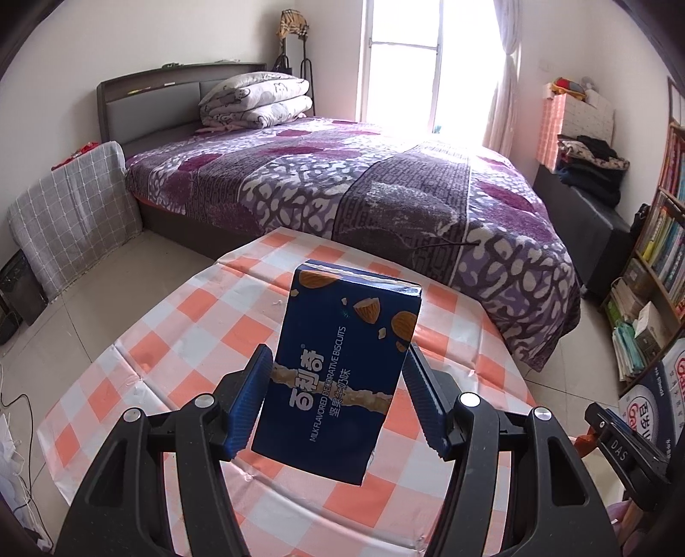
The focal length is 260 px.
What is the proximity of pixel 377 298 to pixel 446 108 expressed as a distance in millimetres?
2584

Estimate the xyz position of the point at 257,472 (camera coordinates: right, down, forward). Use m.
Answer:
(-0.083, 0.195, 0.213)

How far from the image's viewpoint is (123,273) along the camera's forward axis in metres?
0.833

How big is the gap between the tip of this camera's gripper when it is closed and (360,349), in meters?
0.034

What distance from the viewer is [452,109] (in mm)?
1856

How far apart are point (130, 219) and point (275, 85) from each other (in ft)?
3.934

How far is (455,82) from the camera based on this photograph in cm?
166.5

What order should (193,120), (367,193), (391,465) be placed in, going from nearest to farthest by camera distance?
(391,465), (367,193), (193,120)

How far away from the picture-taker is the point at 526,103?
4.562 ft

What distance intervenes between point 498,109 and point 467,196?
1.830 m

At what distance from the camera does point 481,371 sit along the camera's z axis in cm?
31.8

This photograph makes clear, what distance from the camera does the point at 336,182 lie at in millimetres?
565

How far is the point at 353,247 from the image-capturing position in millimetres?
545

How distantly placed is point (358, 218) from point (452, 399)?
0.474m

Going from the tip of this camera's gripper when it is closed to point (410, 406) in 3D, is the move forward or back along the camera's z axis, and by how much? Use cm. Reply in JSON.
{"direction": "forward", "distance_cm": 14.8}

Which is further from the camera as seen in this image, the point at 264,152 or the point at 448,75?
the point at 448,75

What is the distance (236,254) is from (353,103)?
2.414 m

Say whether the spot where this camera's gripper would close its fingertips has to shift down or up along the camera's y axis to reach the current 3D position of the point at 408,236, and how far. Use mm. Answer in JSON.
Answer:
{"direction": "up", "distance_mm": 125}

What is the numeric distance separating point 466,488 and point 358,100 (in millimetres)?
2777

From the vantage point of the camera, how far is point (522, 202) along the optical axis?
59.2cm

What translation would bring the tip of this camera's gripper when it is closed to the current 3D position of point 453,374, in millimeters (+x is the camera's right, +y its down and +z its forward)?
(149, 82, 172)

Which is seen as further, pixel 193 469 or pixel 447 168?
pixel 447 168

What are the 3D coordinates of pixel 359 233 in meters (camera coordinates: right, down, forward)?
(0.044, -0.101, 0.528)

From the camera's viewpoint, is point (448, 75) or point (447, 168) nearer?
point (447, 168)

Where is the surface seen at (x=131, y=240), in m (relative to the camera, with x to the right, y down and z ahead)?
(-1.042, -0.220, 1.020)

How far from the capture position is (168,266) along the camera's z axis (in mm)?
875

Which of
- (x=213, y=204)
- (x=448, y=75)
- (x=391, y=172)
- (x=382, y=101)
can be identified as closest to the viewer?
(x=391, y=172)
